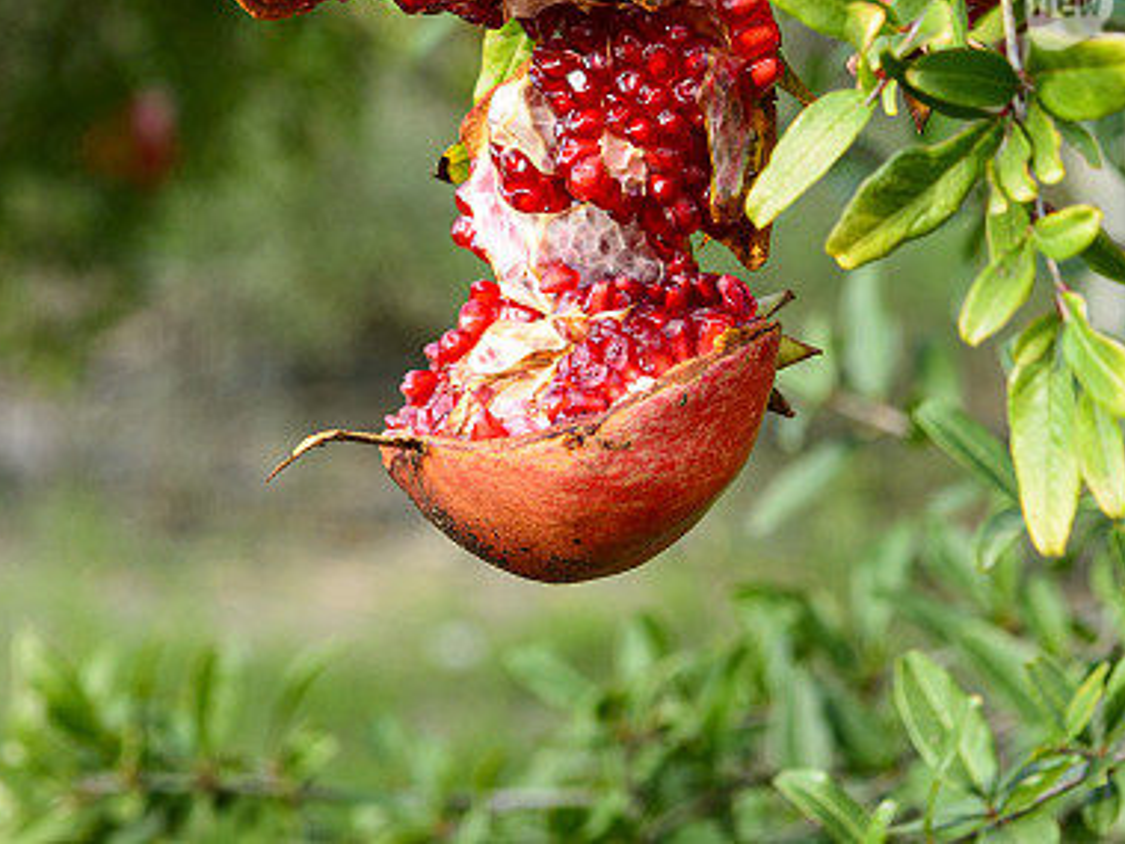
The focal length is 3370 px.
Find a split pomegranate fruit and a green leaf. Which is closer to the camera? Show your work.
Split pomegranate fruit: at (549, 164), depth ≈ 64.2 cm
Green leaf: at (1043, 439), depth ≈ 57.7 cm
Comparison: 57.7 < 64.2
Closer to the camera: green leaf
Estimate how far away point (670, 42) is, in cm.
63.7
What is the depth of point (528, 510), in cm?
60.5
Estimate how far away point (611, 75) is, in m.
0.64
